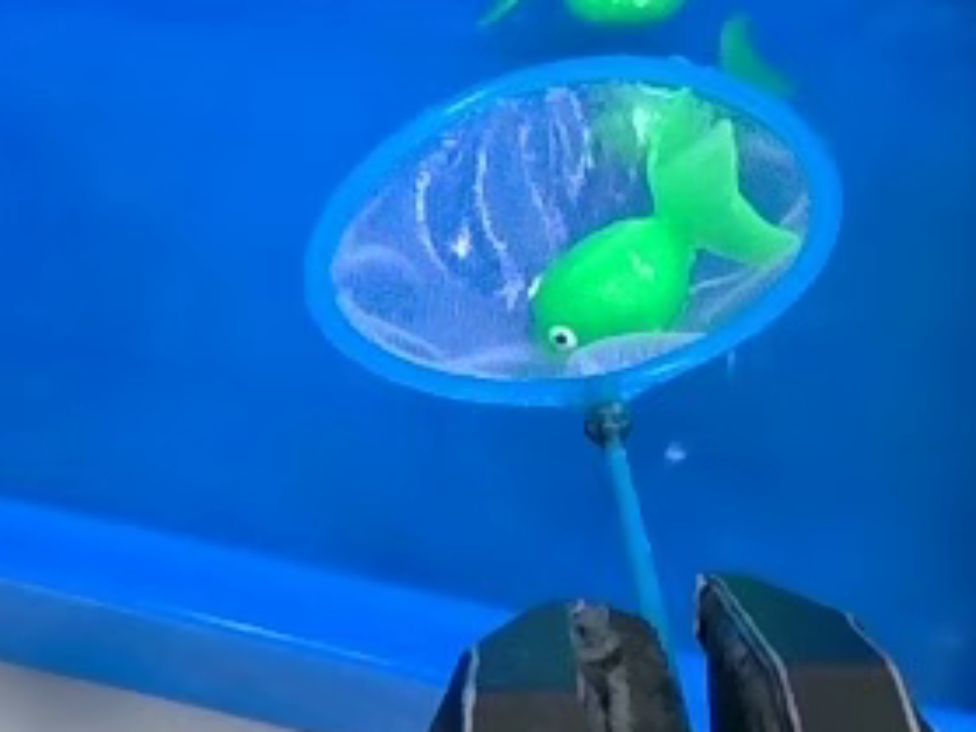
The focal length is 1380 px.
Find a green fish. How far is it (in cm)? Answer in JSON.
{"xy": [613, 285], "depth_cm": 19.3}
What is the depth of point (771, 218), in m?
0.20
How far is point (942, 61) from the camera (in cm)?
24.9
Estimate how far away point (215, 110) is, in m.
0.28
